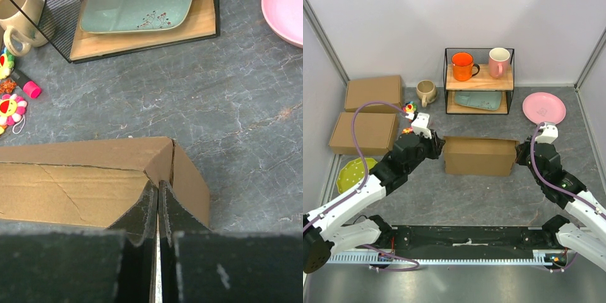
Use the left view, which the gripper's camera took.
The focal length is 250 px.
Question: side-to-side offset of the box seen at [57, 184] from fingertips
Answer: 80 millimeters to the left

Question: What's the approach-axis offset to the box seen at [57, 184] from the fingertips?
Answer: About 25 millimeters

